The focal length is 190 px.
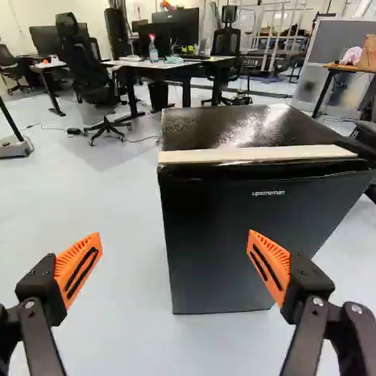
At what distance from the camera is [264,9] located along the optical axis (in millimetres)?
4901

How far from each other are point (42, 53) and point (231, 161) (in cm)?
337.5

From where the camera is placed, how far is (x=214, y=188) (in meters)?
0.40

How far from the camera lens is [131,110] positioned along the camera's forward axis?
3.10m

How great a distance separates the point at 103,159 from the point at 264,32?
227.45 inches

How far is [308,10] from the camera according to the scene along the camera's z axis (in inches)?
196.78

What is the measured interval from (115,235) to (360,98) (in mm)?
3607

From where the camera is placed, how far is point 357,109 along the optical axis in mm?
2826

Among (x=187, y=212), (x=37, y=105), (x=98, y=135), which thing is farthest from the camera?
(x=37, y=105)

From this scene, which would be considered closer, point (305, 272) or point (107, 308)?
point (305, 272)

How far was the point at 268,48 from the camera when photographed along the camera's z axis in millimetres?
4979

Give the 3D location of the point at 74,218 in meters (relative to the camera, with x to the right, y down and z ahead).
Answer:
(-0.855, 0.227, 1.331)

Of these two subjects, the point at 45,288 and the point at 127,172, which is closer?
the point at 45,288

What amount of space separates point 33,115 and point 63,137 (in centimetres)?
163.4

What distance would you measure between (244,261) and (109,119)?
3.12m

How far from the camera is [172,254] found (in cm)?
54.2

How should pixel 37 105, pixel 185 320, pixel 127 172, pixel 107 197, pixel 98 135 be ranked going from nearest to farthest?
pixel 185 320 < pixel 107 197 < pixel 127 172 < pixel 98 135 < pixel 37 105

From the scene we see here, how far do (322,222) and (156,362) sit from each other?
2.635ft

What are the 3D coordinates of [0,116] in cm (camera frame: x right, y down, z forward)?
(-366.8, -140.8, 338.2)

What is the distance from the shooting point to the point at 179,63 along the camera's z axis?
1833mm

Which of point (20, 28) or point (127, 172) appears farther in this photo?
point (20, 28)

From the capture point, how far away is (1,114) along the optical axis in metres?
3.46

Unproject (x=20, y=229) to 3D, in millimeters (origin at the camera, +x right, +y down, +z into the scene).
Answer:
(-1208, 297, 1241)
